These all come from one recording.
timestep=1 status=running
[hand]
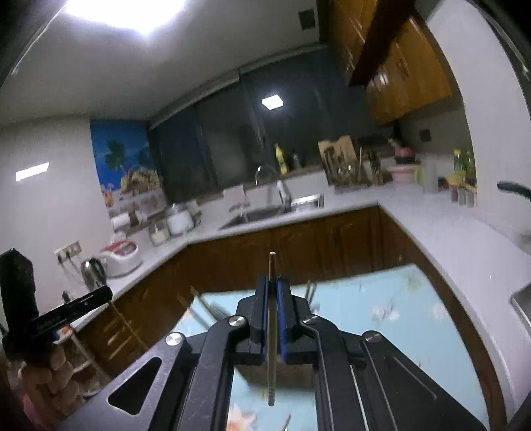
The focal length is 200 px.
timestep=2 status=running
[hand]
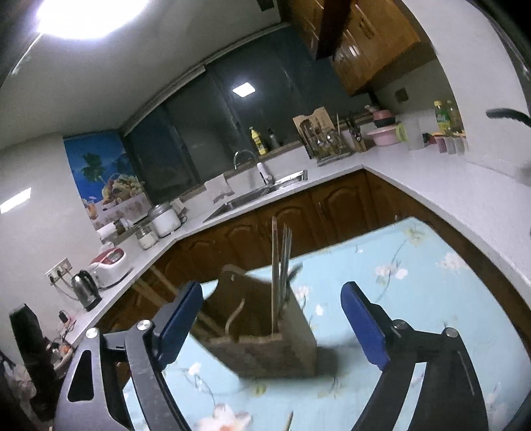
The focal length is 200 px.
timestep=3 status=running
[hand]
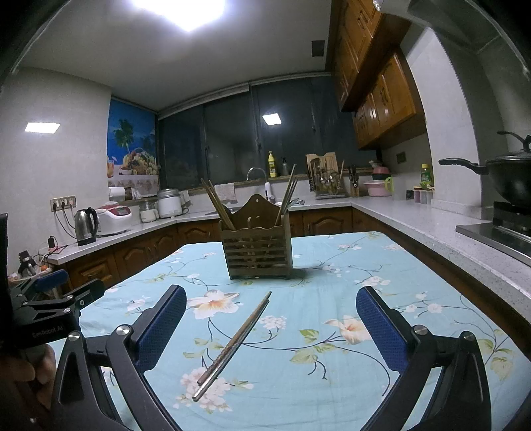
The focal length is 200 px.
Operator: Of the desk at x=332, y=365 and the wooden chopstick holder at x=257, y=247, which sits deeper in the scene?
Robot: Given the desk at x=332, y=365 and the wooden chopstick holder at x=257, y=247, the farther one from the lens is the wooden chopstick holder.
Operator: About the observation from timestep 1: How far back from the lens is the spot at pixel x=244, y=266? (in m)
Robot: The range from the camera to the spot at pixel x=244, y=266 is 1.51 meters.
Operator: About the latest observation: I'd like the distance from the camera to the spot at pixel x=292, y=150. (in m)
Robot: The spot at pixel x=292, y=150 lies at roughly 2.04 meters from the camera.
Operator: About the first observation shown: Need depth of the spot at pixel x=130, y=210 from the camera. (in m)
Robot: The range from the camera to the spot at pixel x=130, y=210 is 1.75 meters.
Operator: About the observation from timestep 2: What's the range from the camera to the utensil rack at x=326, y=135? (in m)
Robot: The estimated depth of the utensil rack at x=326, y=135 from the camera is 1.35 meters.
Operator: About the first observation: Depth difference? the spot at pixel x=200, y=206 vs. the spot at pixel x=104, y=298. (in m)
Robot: The depth gap between the spot at pixel x=104, y=298 and the farther spot at pixel x=200, y=206 is 1.92 meters.
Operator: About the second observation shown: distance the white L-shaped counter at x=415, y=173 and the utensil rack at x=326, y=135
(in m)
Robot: The real-world distance between the white L-shaped counter at x=415, y=173 and the utensil rack at x=326, y=135 is approximately 0.90 meters.
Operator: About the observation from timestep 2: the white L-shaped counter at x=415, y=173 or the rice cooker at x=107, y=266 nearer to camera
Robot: Of the rice cooker at x=107, y=266 and the white L-shaped counter at x=415, y=173, the one nearer the lens is the white L-shaped counter.
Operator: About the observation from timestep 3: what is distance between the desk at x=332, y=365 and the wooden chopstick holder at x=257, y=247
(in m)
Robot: The vector from the desk at x=332, y=365 to the wooden chopstick holder at x=257, y=247 has a length of 0.29 meters.
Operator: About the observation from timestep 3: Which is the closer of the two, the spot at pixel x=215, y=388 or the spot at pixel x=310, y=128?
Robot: From the camera's viewpoint, the closer of the spot at pixel x=215, y=388 and the spot at pixel x=310, y=128 is the spot at pixel x=215, y=388.
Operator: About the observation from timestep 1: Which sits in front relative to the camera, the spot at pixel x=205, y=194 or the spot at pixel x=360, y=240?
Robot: The nearer to the camera, of the spot at pixel x=205, y=194 and the spot at pixel x=360, y=240, is the spot at pixel x=360, y=240.
